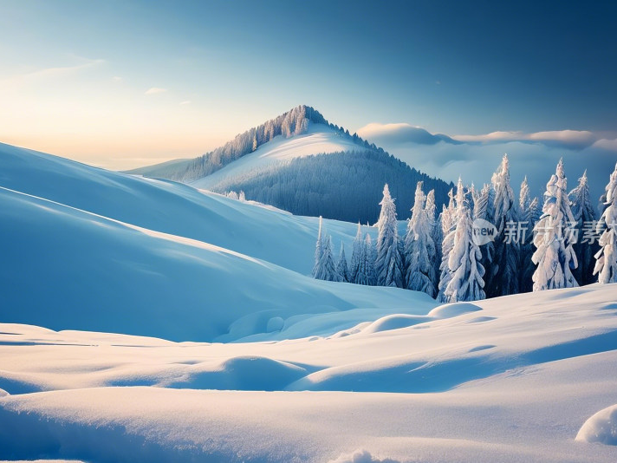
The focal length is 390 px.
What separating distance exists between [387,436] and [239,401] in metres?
1.39

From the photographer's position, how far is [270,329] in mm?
15035

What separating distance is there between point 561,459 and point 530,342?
2772 millimetres

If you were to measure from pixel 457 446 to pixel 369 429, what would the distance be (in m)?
0.65

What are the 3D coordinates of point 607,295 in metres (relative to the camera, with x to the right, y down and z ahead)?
(7.65, 1.63, 9.83)

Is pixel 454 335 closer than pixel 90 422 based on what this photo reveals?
No

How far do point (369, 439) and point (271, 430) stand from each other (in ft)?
2.30

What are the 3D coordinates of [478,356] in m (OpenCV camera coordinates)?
(2.02, 1.49, 4.60)

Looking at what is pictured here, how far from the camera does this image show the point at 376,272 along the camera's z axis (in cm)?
4303

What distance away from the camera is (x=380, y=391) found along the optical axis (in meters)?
4.17

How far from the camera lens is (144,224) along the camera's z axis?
34.4 meters

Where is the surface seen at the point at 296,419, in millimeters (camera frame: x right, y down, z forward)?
(-90, 1461, 3041)

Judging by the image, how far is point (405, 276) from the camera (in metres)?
41.6

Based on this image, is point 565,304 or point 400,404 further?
point 565,304

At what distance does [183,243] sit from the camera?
2081 cm

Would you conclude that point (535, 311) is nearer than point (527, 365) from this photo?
No

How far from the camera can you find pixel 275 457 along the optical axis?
253cm

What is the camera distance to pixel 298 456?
2.53m

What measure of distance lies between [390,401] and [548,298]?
957cm

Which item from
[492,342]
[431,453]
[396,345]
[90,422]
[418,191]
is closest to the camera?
[431,453]

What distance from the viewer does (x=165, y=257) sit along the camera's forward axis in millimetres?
17160

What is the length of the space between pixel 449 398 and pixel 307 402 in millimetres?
1297

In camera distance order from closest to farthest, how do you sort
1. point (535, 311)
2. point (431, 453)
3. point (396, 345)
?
1. point (431, 453)
2. point (396, 345)
3. point (535, 311)
